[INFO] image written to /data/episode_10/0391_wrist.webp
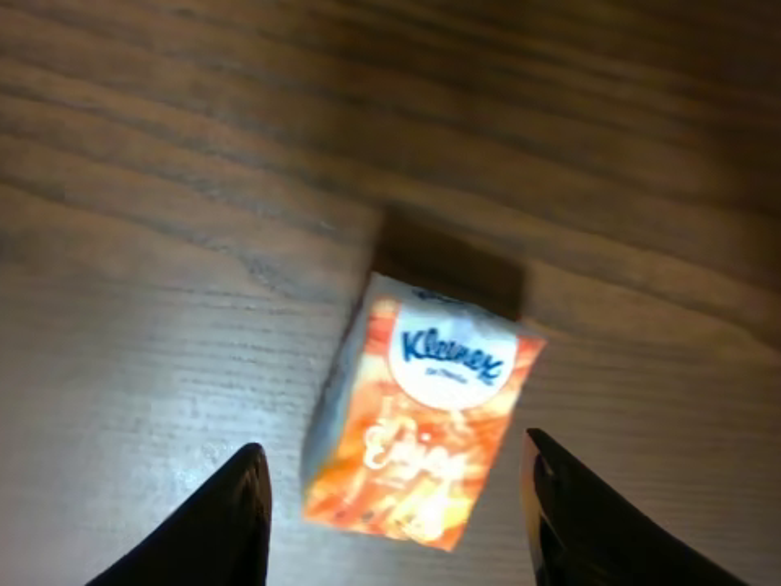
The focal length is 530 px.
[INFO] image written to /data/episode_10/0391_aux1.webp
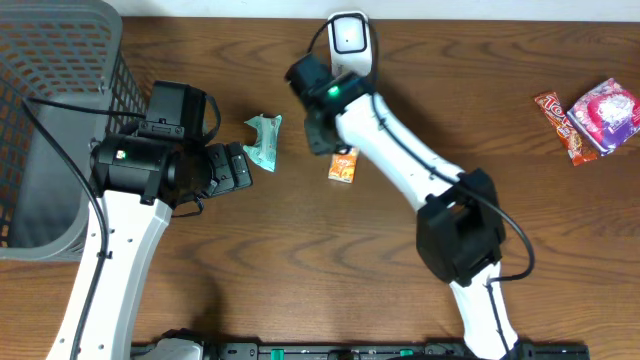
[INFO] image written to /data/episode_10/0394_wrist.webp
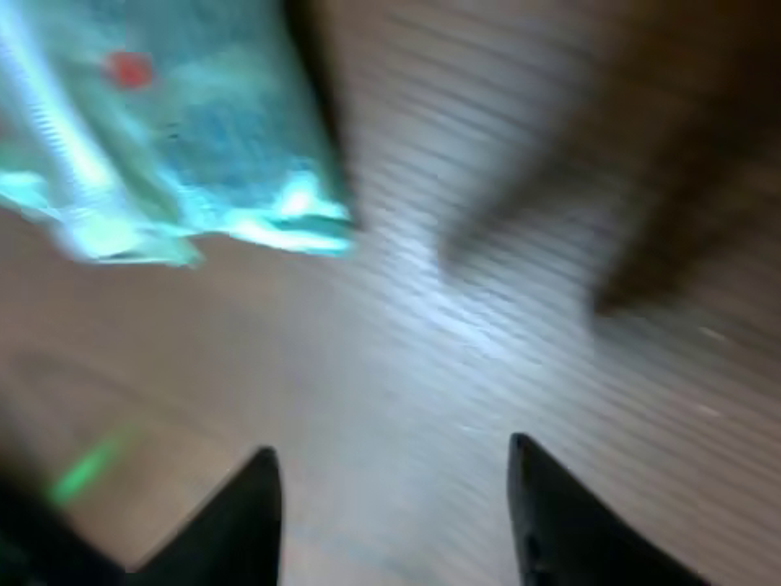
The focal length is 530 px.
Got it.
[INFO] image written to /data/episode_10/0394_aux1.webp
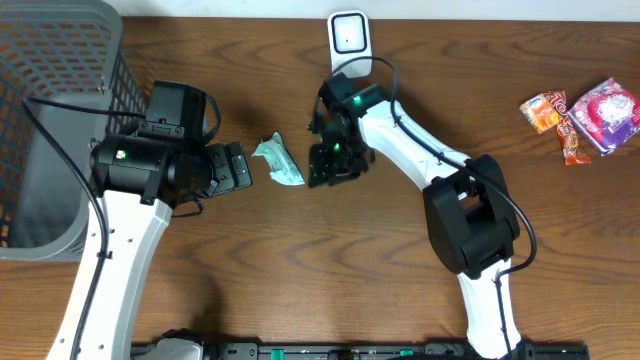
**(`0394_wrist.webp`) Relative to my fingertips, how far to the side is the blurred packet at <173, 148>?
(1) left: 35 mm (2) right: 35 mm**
(1) left: 35 mm

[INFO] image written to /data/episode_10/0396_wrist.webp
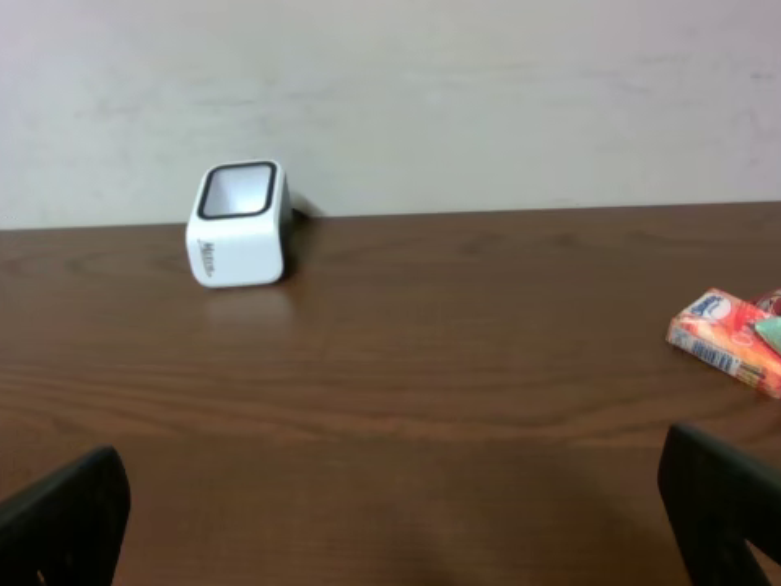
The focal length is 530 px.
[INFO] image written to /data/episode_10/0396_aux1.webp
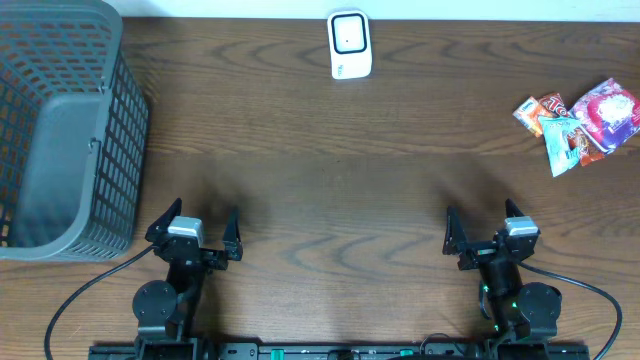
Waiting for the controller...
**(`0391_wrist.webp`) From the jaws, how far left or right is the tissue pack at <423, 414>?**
right: 12 mm

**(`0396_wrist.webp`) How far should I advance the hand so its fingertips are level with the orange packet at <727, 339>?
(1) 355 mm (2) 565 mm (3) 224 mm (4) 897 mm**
(3) 224 mm

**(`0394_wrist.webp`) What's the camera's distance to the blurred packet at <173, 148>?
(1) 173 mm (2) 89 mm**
(2) 89 mm

